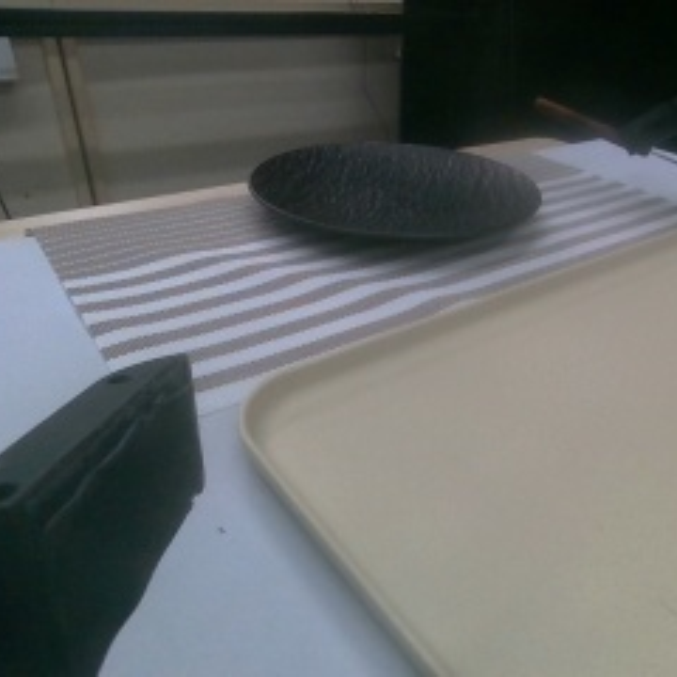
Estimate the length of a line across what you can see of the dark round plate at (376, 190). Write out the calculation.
Physical size ≈ 20.4 cm
Edge pixels: (249, 178), (539, 202)
Size in pixels = √((539 - 249)² + (202 - 178)²) = 291 px
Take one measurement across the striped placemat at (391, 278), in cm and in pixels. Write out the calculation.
Physical size ≈ 34.3 cm
Edge pixels: (86, 326), (629, 242)
Size in pixels = √((629 - 86)² + (326 - 242)²) = 549 px
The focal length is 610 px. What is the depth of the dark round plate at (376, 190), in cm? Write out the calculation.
Distance = focal length × physical size / size in pixels = 610 × 20.4 / 291 = 42.8 cm
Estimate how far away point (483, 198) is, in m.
0.46
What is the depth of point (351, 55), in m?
1.68
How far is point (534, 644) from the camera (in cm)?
16.8
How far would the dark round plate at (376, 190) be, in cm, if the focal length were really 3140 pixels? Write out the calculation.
Distance = focal length × physical size / size in pixels = 3140 × 20.4 / 291 = 220.1 cm
